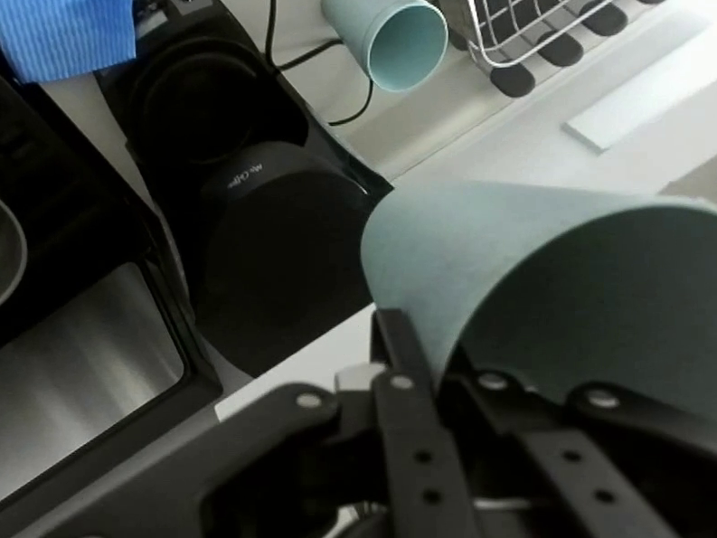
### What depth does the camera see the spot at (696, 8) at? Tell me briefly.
The spot at (696, 8) lies at roughly 84.4 cm from the camera.

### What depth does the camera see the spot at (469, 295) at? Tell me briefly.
The spot at (469, 295) lies at roughly 14.3 cm from the camera.

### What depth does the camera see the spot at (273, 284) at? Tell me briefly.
The spot at (273, 284) lies at roughly 53.4 cm from the camera.

